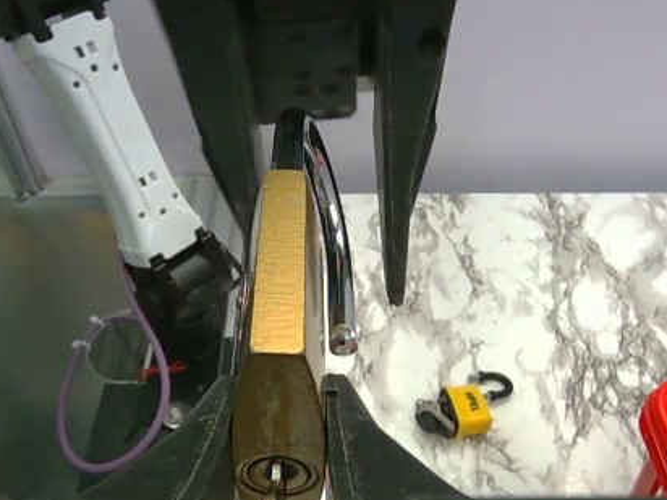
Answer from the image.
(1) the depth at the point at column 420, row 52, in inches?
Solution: 7.3in
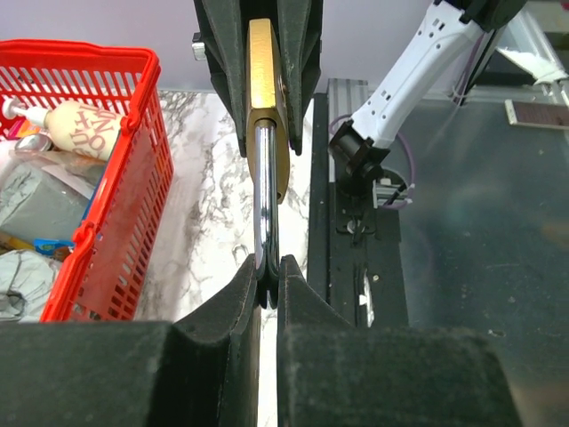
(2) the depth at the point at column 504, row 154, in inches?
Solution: 28.1in
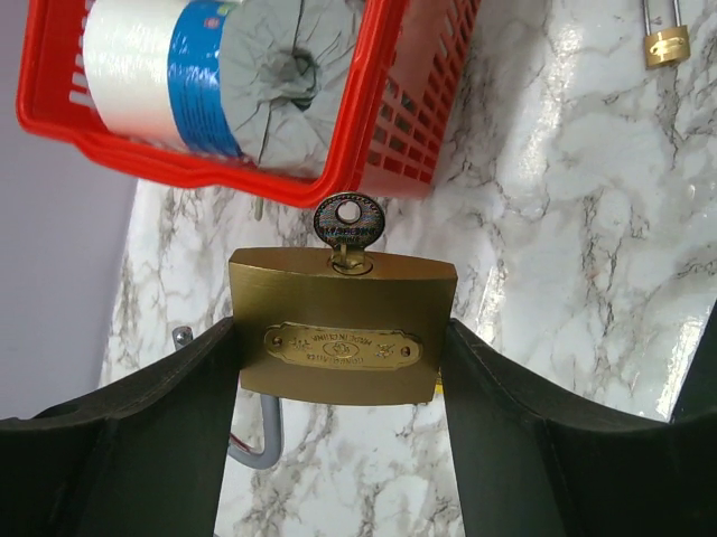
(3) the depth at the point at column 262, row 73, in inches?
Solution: 10.3in
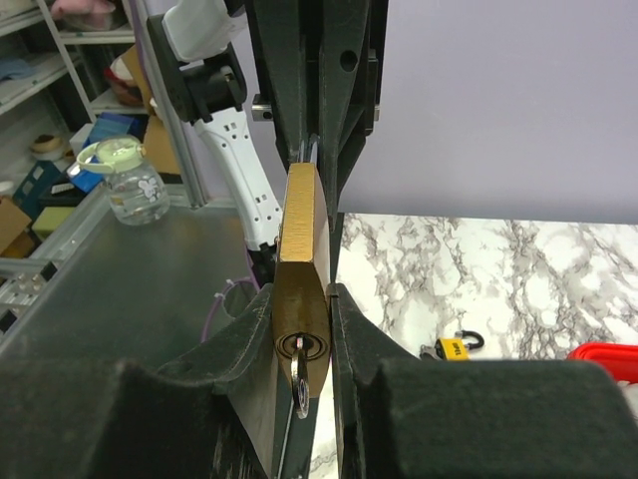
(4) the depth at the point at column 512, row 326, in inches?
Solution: 24.3in
